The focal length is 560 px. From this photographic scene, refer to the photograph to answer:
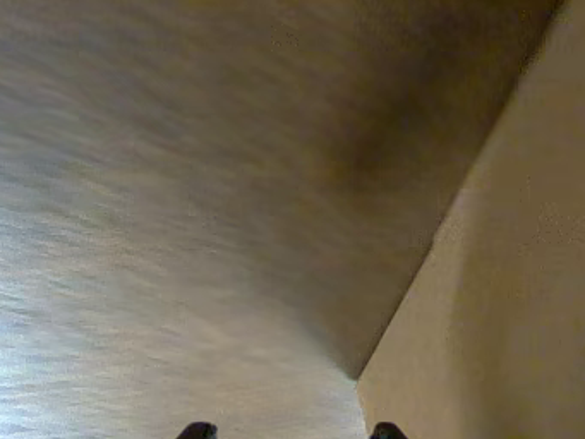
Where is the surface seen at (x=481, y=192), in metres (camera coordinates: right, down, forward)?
(0.039, -0.005, 0.115)

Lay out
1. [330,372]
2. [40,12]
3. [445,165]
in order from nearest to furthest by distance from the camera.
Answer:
1. [40,12]
2. [445,165]
3. [330,372]

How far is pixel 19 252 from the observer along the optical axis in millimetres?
118

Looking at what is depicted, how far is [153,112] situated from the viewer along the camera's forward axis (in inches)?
4.24

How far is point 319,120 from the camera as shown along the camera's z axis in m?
0.111

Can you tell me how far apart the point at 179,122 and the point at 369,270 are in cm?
5.4

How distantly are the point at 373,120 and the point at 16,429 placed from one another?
4.62 inches

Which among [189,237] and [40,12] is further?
[189,237]

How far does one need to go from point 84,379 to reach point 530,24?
4.96 inches

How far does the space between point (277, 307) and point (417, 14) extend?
70mm

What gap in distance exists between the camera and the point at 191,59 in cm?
10.4

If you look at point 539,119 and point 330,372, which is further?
point 330,372

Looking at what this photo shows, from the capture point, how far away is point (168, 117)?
0.355ft

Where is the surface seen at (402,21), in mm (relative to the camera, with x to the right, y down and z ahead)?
(20, -36, 104)

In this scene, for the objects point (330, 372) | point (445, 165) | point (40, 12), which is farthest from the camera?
point (330, 372)

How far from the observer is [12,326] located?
12.6cm

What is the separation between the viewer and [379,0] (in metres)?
0.102

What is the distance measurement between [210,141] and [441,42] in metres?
0.048

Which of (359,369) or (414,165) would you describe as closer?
(414,165)

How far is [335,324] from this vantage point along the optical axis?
13.5 centimetres

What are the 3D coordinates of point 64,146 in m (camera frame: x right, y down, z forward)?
(-0.044, -0.014, 0.109)

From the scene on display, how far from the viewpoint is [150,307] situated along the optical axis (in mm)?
127
